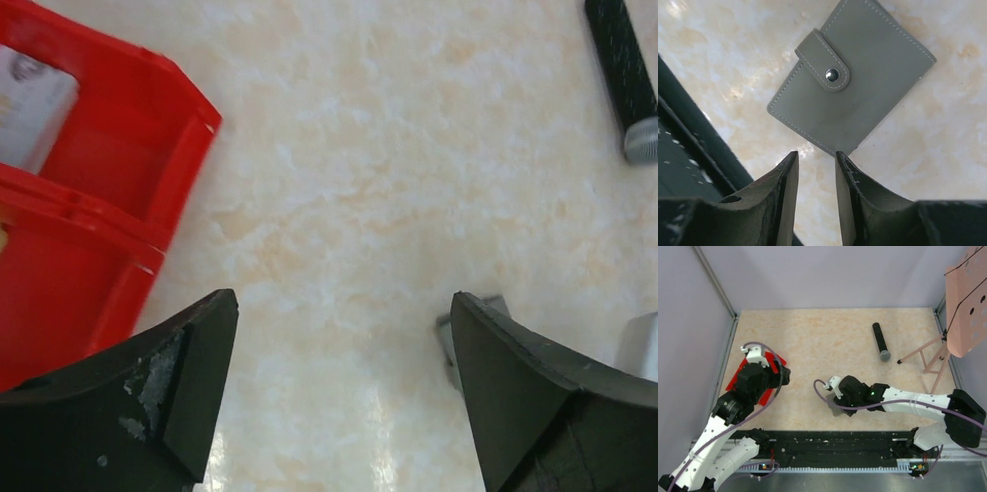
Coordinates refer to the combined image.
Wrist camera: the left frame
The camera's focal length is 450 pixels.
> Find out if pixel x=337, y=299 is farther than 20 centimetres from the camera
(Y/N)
Y
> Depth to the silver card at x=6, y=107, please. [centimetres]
31.9 centimetres or so.
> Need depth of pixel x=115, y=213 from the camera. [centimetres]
28.2 centimetres from the camera.
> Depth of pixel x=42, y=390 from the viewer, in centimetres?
Close to 6.8 centimetres.
